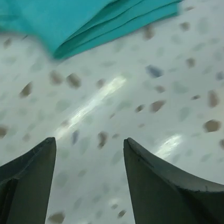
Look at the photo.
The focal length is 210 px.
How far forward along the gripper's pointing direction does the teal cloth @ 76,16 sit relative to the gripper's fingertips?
15.4 centimetres
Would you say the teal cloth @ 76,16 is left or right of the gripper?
left
